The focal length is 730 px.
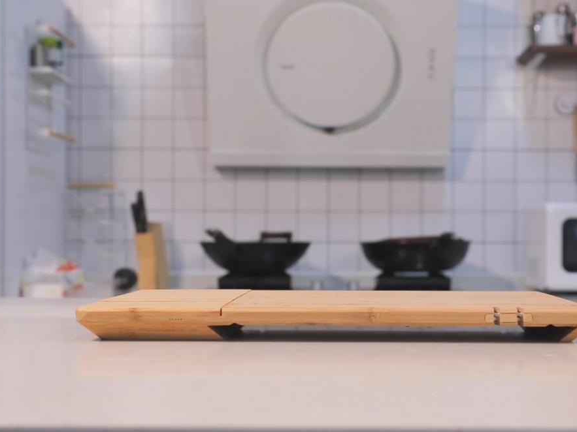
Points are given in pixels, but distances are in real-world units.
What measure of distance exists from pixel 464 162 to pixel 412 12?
58 centimetres

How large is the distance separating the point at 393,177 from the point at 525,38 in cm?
69

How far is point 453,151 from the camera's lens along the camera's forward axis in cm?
260

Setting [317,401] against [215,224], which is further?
[215,224]

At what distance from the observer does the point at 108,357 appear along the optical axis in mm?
560

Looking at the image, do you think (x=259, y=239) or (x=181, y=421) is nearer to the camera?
(x=181, y=421)

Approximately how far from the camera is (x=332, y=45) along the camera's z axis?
92.2 inches

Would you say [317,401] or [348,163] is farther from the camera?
[348,163]

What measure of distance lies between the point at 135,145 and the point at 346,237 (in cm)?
82

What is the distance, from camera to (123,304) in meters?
0.67

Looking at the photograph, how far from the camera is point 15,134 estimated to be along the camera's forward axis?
2.09 metres

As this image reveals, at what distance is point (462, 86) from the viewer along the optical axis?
2.60m

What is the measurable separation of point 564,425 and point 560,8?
7.87ft

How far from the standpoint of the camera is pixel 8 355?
0.57m

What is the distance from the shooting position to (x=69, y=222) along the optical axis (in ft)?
8.69

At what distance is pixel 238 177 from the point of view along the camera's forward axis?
2632 millimetres

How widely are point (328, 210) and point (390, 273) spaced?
1.48ft

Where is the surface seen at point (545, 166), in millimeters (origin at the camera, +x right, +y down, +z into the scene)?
(919, -177, 2583)

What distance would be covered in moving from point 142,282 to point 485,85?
1373 millimetres

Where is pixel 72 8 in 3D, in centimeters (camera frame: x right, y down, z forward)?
(-77, -75, 266)

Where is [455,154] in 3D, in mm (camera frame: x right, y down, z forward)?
(597, -221, 2600)
